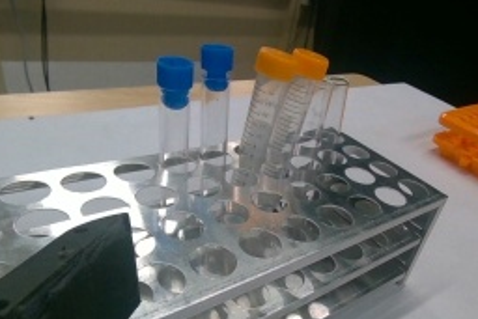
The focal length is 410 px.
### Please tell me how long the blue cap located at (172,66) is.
It measures roughly 2.2cm.

